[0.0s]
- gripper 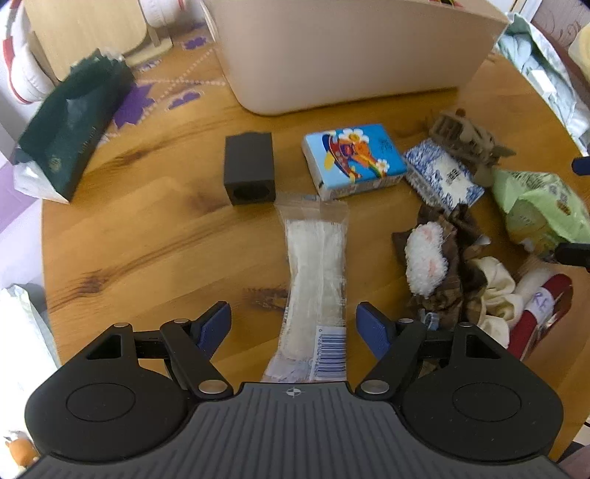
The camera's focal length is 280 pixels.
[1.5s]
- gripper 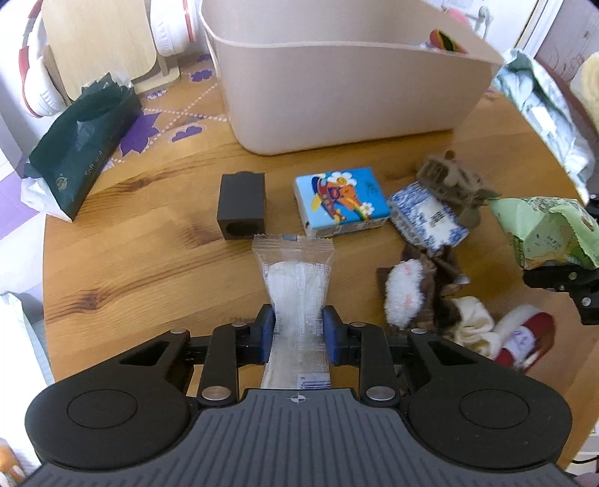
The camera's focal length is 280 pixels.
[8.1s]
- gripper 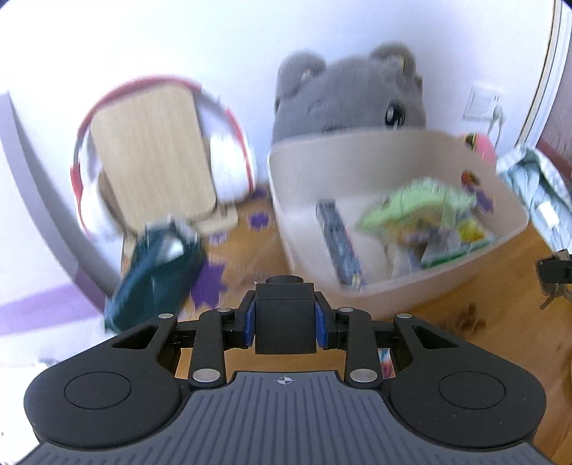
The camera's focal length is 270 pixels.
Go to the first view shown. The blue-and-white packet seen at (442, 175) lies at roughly 18.5 centimetres from the camera.
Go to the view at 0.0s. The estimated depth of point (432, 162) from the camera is 18.9 centimetres.
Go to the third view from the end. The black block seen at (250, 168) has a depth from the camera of 16.7 centimetres.
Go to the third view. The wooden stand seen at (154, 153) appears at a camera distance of 28.5 centimetres.
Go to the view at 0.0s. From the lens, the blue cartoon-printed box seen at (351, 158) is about 18.7 centimetres away.
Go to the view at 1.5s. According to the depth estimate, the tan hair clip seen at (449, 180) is 19.2 centimetres from the camera.
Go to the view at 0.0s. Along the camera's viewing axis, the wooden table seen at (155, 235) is 17.5 centimetres out.
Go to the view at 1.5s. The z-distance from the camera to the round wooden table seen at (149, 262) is 18.7 centimetres.
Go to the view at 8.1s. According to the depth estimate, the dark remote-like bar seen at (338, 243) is 33.5 centimetres from the camera.
